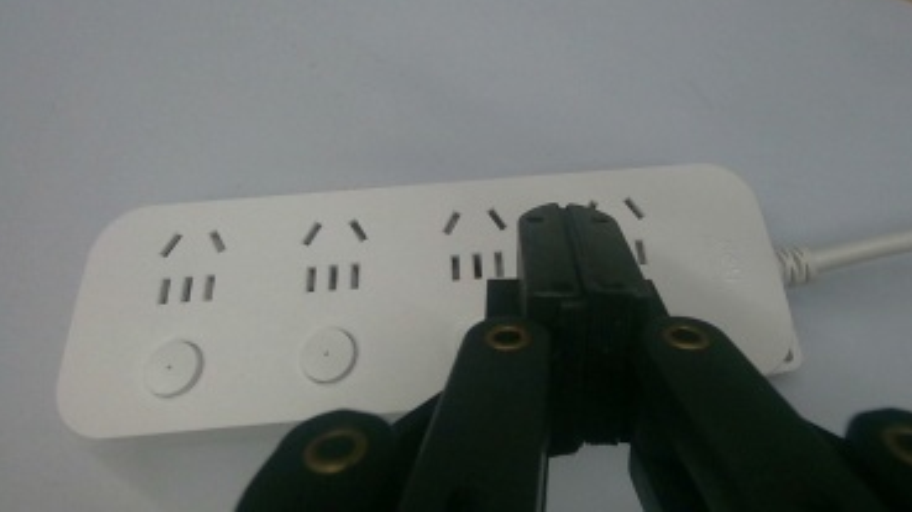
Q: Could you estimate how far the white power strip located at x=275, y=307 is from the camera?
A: 152 mm.
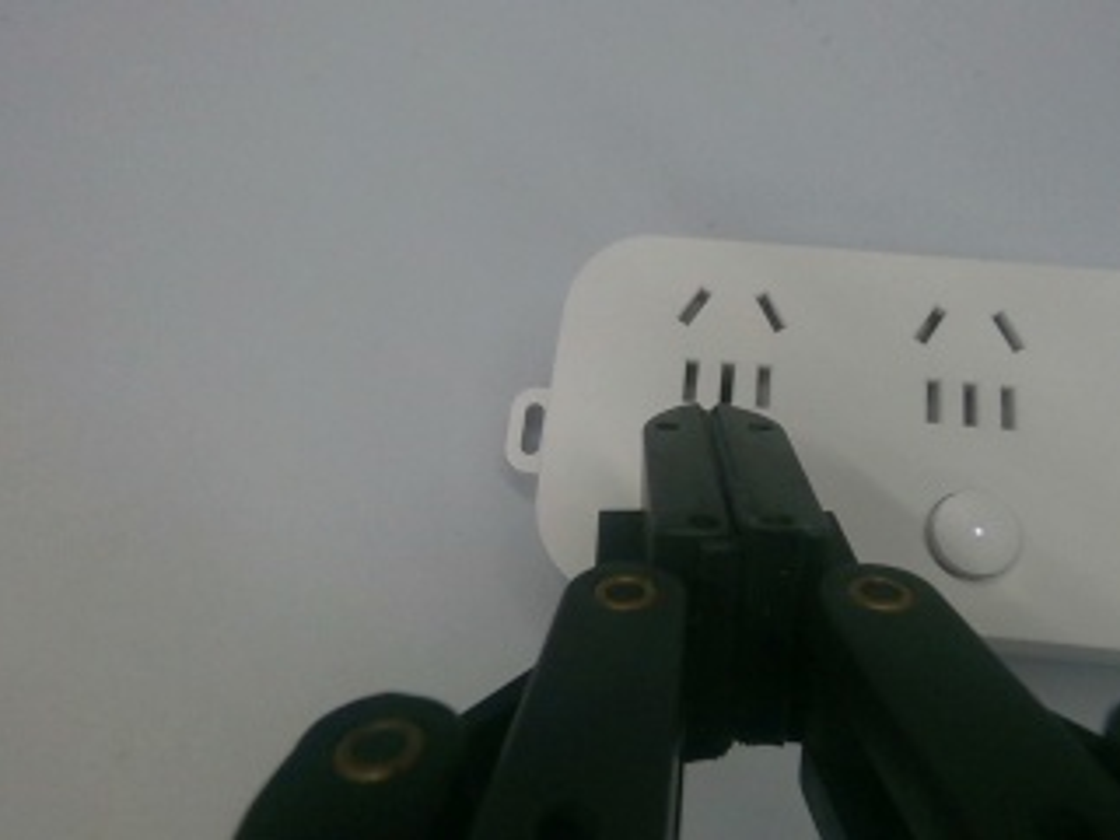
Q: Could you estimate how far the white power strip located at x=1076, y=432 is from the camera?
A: 129 mm.
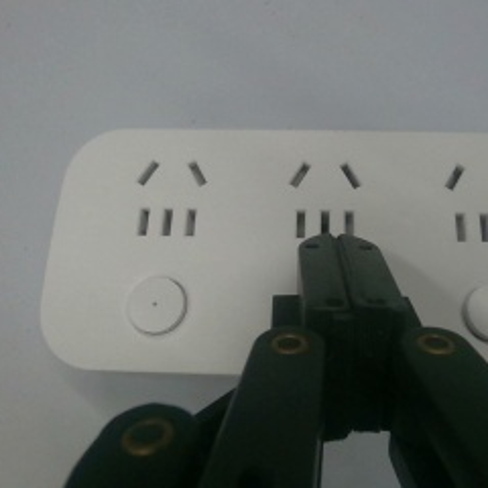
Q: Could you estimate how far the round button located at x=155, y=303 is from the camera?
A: 111 mm.
